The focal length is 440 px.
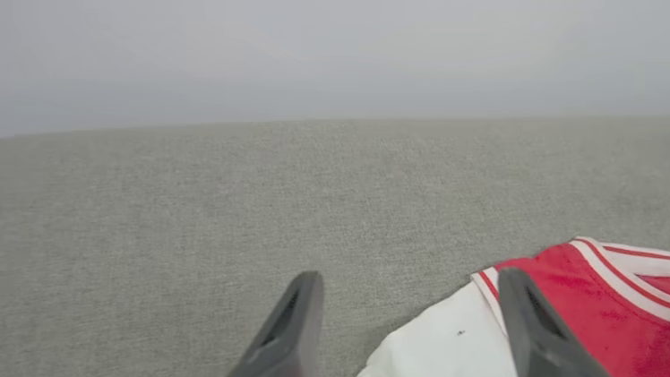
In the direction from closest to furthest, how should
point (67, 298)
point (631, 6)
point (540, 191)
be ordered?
point (67, 298) → point (540, 191) → point (631, 6)

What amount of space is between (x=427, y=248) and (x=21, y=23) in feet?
1.308

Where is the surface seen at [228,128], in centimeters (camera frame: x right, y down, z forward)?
(-8.4, -4.7, 38.4)

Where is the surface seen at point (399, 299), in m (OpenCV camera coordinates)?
(0.039, 0.069, 0.267)

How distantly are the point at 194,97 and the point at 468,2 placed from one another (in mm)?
302

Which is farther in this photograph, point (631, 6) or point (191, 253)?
point (631, 6)

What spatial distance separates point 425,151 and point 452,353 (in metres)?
0.182

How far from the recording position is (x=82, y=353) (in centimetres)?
25.1

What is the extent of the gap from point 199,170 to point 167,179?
2.2 centimetres

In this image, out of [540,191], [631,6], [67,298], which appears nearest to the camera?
[67,298]

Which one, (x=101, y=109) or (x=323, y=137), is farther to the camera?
(x=101, y=109)

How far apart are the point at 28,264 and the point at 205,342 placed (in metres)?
0.124

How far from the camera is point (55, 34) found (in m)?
0.439

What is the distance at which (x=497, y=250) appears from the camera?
29.3 centimetres

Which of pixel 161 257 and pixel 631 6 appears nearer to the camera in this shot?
pixel 161 257

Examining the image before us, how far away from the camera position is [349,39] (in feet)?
1.551

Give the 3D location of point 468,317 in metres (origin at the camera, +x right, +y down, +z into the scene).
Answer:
(0.079, 0.078, 0.253)

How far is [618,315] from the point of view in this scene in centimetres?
25.2

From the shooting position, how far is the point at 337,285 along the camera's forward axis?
27.4 cm

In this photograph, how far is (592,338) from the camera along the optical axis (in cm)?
24.2

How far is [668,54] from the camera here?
542 mm

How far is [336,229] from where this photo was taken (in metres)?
0.305

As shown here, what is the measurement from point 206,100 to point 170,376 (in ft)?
1.083
